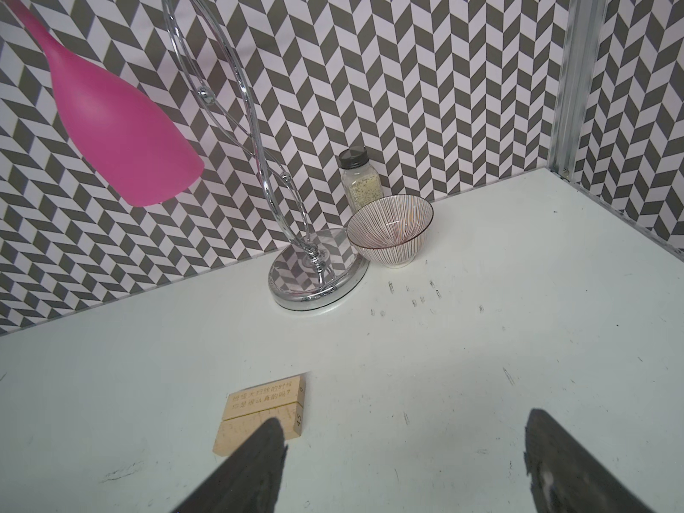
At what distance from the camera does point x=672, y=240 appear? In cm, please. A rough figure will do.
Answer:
about 30 centimeters
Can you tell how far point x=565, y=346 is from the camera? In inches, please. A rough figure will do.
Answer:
about 9 inches
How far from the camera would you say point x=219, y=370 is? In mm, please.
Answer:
about 356 millimeters
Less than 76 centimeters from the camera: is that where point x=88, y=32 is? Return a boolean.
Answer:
true
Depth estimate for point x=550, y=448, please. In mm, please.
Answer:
about 63 millimeters
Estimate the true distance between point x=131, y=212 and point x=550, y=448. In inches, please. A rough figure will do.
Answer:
about 23 inches
